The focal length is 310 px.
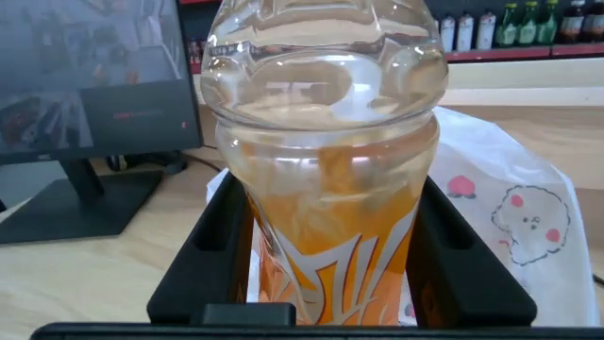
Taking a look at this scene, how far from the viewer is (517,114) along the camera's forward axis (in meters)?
0.423

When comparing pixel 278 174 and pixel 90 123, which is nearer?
pixel 278 174

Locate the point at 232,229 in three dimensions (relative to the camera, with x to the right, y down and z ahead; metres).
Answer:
(-0.019, 0.017, 0.089)

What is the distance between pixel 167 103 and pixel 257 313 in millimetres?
446

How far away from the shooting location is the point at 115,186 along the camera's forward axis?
57.9cm

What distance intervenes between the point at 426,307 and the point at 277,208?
49 millimetres

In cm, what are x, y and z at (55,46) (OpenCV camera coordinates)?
(-33.9, -17.2, 43.2)

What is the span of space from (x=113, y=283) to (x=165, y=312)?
1.312ft

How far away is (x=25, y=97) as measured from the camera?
44.9 centimetres

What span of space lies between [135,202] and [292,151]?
52.8 cm

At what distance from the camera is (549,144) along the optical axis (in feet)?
1.408

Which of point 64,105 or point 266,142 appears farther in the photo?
point 64,105

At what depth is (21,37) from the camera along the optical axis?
0.428 m

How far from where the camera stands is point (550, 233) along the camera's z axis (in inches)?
9.95

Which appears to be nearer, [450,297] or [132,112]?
[450,297]

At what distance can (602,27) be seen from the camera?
134.5 cm

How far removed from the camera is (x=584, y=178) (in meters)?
0.438
